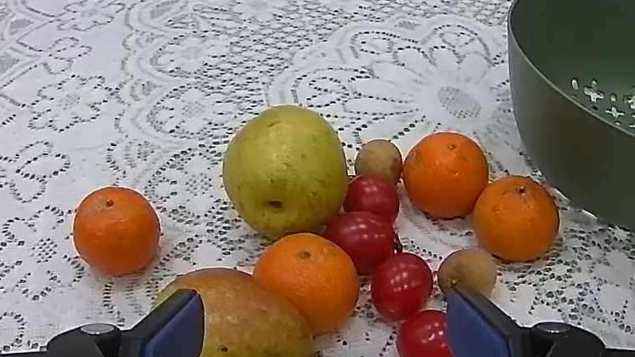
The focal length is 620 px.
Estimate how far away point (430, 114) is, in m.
0.399
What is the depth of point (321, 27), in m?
0.493
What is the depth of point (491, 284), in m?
0.281
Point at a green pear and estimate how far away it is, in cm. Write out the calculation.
Pixel: (286, 170)
Edge pixels: (223, 181), (345, 160)
Size in the image = √((345 − 223)² + (181 − 160)²) = 124 px
Real size ≈ 5.9 cm
Distance from the camera = focal length × real size / size in the image = 620 × 5.9 / 124 = 29.5 cm
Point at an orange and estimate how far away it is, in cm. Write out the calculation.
Pixel: (305, 267)
Edge pixels: (275, 241), (350, 313)
Size in the image = √((350 − 275)² + (313 − 241)²) = 104 px
Real size ≈ 4.5 cm
Distance from the camera = focal length × real size / size in the image = 620 × 4.5 / 104 = 26.8 cm
